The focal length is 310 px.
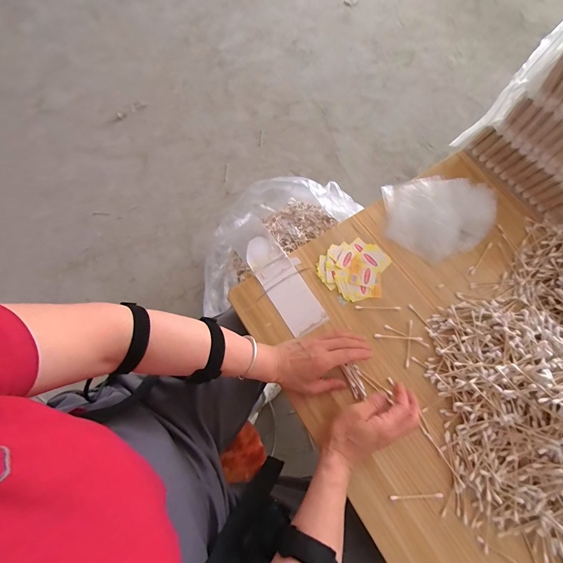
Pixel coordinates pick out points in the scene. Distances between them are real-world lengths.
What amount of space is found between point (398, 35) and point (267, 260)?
1612 millimetres

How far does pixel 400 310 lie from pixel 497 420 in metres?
0.181

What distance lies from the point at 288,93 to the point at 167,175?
70.1 centimetres

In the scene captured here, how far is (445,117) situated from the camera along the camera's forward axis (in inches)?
49.22

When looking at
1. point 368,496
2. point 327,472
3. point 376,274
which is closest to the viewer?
point 327,472

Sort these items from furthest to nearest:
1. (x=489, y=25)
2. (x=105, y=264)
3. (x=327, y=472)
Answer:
(x=489, y=25), (x=105, y=264), (x=327, y=472)

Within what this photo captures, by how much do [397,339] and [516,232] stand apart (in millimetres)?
278

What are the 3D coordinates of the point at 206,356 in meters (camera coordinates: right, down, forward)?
(-0.087, 0.087, 0.355)

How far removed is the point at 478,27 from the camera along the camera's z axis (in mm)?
1411

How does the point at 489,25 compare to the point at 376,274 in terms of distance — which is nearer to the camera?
the point at 376,274

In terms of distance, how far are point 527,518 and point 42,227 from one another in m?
1.669

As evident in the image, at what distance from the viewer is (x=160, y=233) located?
3.836ft

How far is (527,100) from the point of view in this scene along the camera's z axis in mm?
431

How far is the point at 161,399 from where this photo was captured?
0.413 metres

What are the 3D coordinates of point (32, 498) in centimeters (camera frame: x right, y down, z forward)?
(-14.5, 12.7, 17.8)

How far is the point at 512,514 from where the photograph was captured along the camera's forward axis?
374 mm

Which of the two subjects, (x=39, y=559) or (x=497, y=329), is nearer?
(x=39, y=559)

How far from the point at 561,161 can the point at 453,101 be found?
3.268 feet

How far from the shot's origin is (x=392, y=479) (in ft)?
1.381

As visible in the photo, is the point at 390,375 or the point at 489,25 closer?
the point at 390,375

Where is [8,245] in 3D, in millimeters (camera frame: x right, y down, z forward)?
(-1115, -148, 1248)

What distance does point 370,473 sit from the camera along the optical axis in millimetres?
418

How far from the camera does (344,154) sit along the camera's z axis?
1213 millimetres
